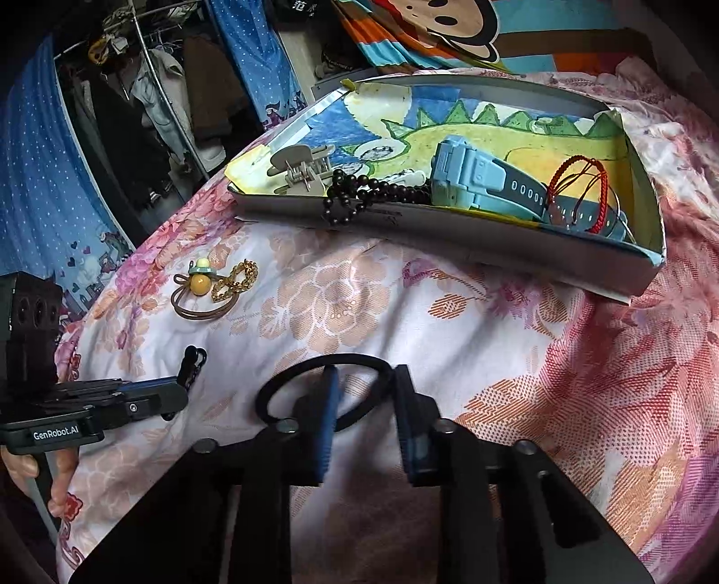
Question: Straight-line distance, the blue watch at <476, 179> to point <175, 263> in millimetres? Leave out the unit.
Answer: 260

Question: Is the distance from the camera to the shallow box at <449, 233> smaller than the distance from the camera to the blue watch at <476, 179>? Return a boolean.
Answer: false

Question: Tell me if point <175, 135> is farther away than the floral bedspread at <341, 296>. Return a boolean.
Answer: true

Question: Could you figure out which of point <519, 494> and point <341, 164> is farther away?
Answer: point <341, 164>

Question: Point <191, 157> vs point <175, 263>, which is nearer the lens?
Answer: point <175, 263>

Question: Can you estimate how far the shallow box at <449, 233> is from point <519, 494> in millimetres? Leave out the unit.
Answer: 127

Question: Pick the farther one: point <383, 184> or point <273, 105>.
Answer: point <273, 105>

